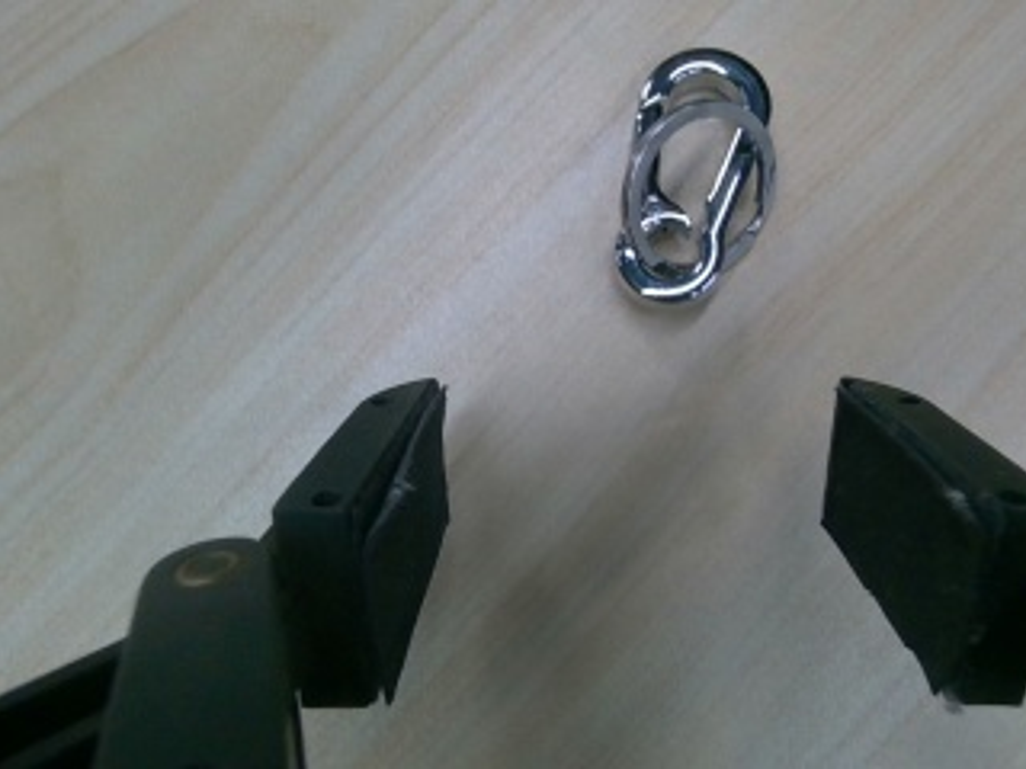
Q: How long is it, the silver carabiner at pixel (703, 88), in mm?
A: Around 46 mm long.
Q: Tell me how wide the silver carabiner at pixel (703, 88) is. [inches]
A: Something like 1.0 in.
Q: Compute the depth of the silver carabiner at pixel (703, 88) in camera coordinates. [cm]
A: 12.7 cm or so.
